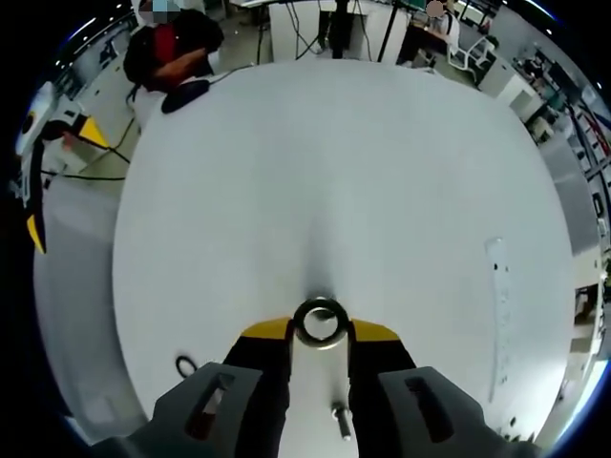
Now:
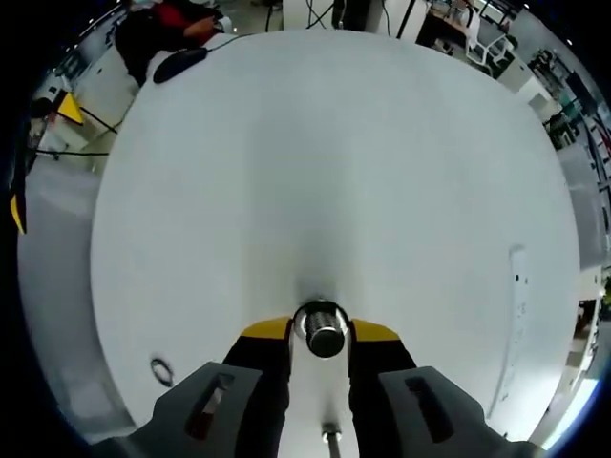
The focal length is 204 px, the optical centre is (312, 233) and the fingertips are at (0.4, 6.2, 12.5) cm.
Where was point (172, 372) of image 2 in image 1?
[196, 368]
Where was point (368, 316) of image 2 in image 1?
[366, 316]
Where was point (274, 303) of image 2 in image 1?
[278, 304]
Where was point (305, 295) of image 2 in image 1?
[305, 296]
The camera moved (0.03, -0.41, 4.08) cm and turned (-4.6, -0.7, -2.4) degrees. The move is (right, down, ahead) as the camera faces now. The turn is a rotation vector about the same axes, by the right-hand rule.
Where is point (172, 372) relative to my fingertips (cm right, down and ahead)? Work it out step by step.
In image 1: (196, 368)
Lens distortion: too large to triangulate
Depth ≈ 13.1 cm
Right of the camera ≈ -14.2 cm
Down from the camera ≈ 14.1 cm
From the fingertips = (right, down, depth) - fingertips = (-14.2, 14.1, 13.1) - (0.4, 6.2, 12.5) = (-14.6, 7.9, 0.6) cm
Is that point where the fingertips would close? no
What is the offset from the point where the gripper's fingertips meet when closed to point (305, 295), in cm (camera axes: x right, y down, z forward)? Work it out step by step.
In image 1: (305, 296)
Lens distortion: small
Corrected for the turn = (305, 296) rotated by (4.6, 0.7, 2.4) degrees = (305, 278)
Parallax in y = 278 - 295 = -17 px
Pixels from centre = 278 - 233 = 45 px
Depth = (focal length * move down - pixels from centre * move ahead) / parallax = (204 * (-0.41) - 45 * 4.08) / (-17) = (-83.64 - 183.6) / (-17) = -267.24 / (-17) = 15.7 cm
Right of the camera ≈ -0.6 cm
Down from the camera ≈ 5.0 cm
From the fingertips = (right, down, depth) - fingertips = (-0.6, 5.0, 15.7) - (0.4, 6.2, 12.5) = (-1.0, -1.2, 3.2) cm
Is that point where the fingertips would close? no
